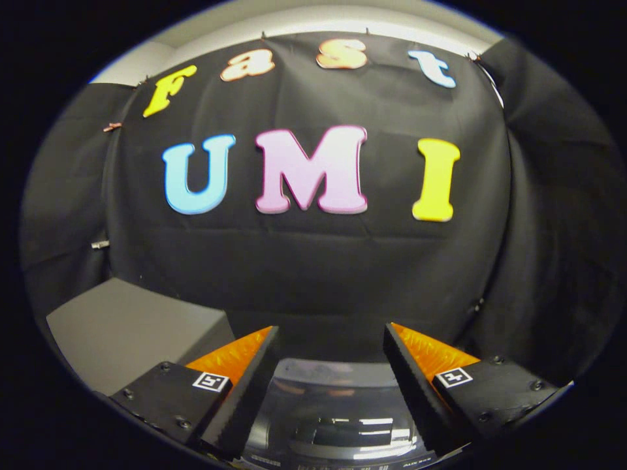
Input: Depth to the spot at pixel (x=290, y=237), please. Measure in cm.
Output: 70.8 centimetres.
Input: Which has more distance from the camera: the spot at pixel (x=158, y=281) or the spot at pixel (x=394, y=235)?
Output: The spot at pixel (x=158, y=281).
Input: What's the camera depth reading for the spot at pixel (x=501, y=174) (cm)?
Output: 56.0 centimetres.
